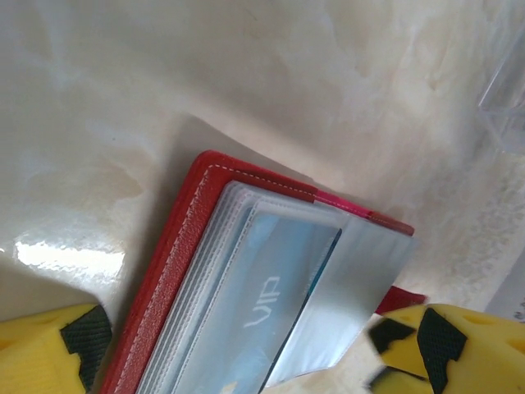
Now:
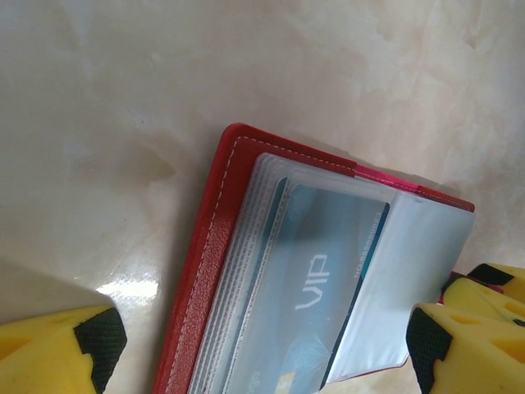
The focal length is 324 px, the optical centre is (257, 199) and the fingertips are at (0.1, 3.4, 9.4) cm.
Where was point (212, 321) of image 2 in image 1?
[163, 339]
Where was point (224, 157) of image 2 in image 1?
[194, 182]
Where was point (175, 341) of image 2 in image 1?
[123, 359]
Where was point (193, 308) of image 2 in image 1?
[145, 327]
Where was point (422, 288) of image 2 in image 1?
[360, 303]
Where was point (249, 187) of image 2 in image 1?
[215, 213]
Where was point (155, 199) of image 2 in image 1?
[119, 216]
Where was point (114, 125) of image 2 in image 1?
[82, 140]
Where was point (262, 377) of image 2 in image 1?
[206, 390]
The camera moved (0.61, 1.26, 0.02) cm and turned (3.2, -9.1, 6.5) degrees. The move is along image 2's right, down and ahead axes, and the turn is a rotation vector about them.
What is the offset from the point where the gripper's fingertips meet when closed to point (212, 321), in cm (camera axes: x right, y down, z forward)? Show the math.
Match in image 1: (163, 339)
Lens distortion: small
With the camera's turn undone = (163, 339) rotated by (-3.2, 9.1, -6.5) degrees = (232, 363)
Parallax in y = 363 - 321 = 42 px
Pixels from centre = 363 - 199 = 164 px
Depth = (focal length * move down - pixels from centre * move ahead) / parallax = (324 * 1.26 - 164 * 0.02) / 42 = (408.24 - 3.28) / 42 = 404.96 / 42 = 9.6 cm
Right of the camera = (x - centre x) * depth / focal length = (212 - 257) * 9.6 / 324 = -1.3 cm
Down from the camera = (y - centre y) * depth / focal length = (321 - 199) * 9.6 / 324 = 3.6 cm
From the fingertips = (right, down, depth) - fingertips = (-1.3, 3.6, 9.6) - (0.1, 3.4, 9.4) = (-1.4, 0.2, 0.2) cm
Between the fingers? yes
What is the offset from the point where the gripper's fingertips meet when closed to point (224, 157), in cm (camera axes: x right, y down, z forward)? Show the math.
Match in image 1: (194, 182)
Lens distortion: small
With the camera's turn undone = (194, 182) rotated by (-3.2, 9.1, -6.5) degrees = (246, 204)
Parallax in y = 204 - 157 = 47 px
Pixels from centre = 204 - 199 = 5 px
Depth = (focal length * move down - pixels from centre * move ahead) / parallax = (324 * 1.26 - 5 * 0.02) / 47 = (408.24 - 0.1) / 47 = 408.14 / 47 = 8.7 cm
Right of the camera = (x - centre x) * depth / focal length = (224 - 257) * 8.7 / 324 = -0.9 cm
Down from the camera = (y - centre y) * depth / focal length = (157 - 199) * 8.7 / 324 = -1.1 cm
From the fingertips = (right, down, depth) - fingertips = (-0.9, -1.1, 8.7) - (0.1, 3.4, 9.4) = (-1.0, -4.5, -0.7) cm
Between the fingers? no
